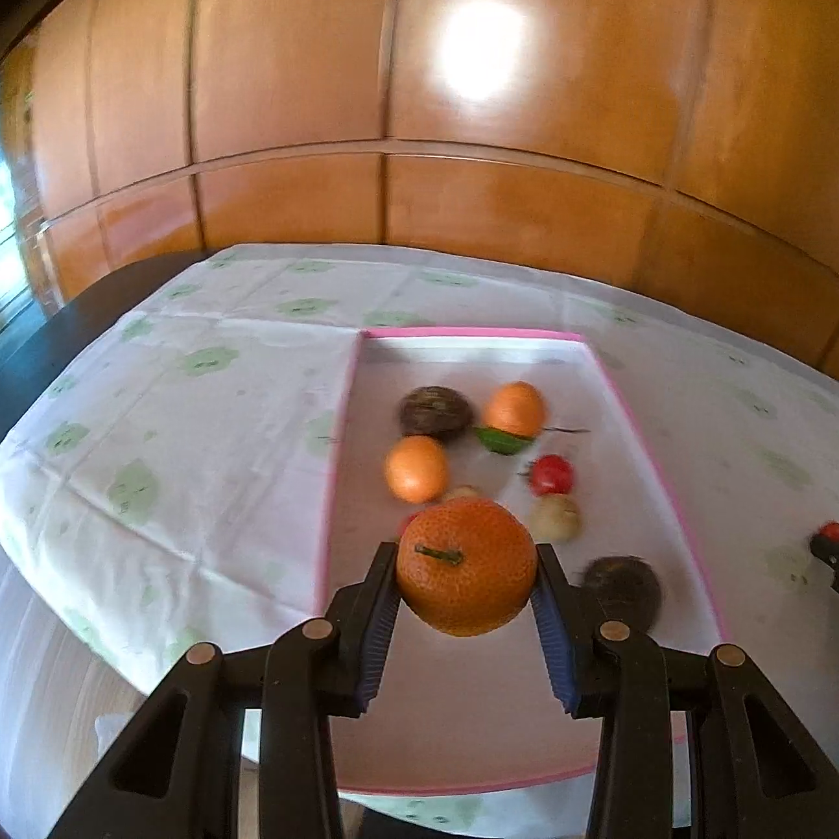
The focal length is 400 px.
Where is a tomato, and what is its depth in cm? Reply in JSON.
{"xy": [551, 474], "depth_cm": 22.3}
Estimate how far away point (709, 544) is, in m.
0.226
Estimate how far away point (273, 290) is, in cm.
41.2
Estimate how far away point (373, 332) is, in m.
0.302
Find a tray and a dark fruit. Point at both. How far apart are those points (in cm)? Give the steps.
Tray: pixel (465, 714), depth ≈ 15.0 cm
Dark fruit: pixel (439, 413), depth ≈ 24.4 cm
Offset in the image plane ≈ 14.2 cm
Depth offset = 24.4 - 15.0 = 9.4 cm
Total distance = sqrt(offset in the image plane^2 + depth offset^2) = sqrt(14.2^2 + 9.4^2) = 17.0 cm
